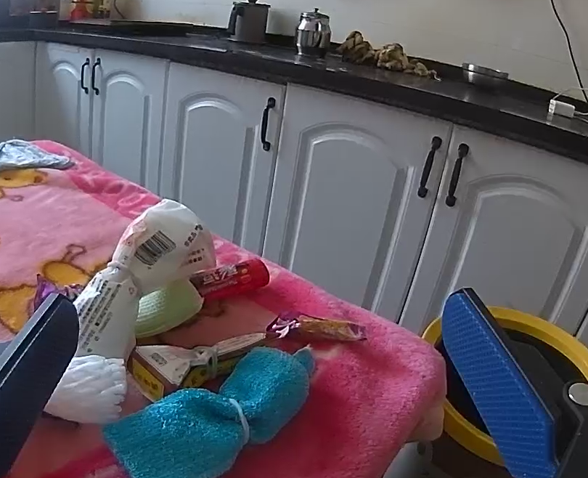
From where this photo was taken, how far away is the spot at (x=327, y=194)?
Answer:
1027 millimetres
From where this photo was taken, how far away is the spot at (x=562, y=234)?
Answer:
765 millimetres
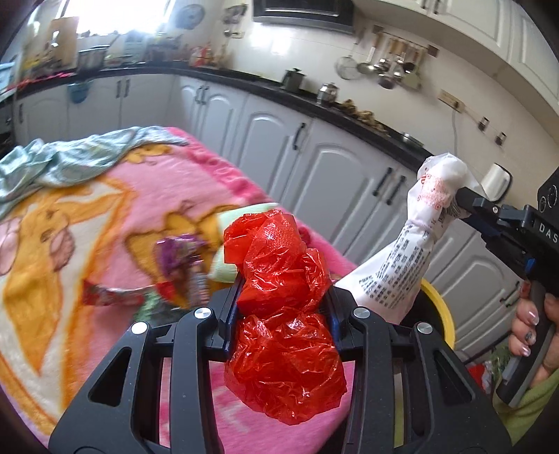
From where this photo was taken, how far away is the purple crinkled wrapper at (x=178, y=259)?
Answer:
242 millimetres
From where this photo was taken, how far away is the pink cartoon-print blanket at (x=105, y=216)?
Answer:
256 millimetres
